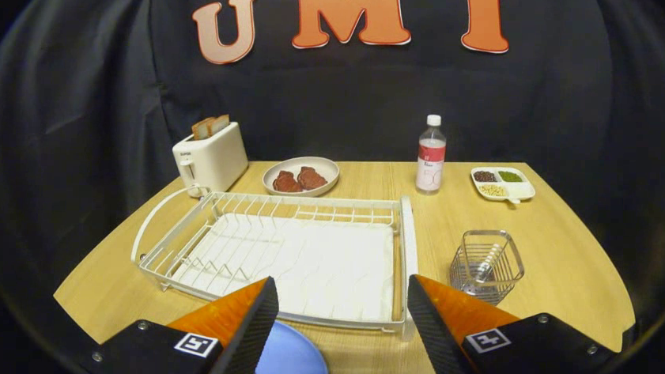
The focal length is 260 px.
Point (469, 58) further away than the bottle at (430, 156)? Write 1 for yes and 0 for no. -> 1
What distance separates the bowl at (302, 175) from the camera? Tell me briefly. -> Looks like 25.4 in.
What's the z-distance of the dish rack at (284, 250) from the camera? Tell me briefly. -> 16.7 in from the camera.
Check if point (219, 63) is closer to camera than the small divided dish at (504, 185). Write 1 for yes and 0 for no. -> 0
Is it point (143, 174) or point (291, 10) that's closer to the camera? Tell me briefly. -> Point (291, 10), I think.
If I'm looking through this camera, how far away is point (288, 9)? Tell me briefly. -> It's roughly 23.3 in from the lens.
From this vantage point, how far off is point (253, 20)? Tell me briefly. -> Roughly 24.8 in.
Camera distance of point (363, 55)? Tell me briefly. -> 25.2 in or so.
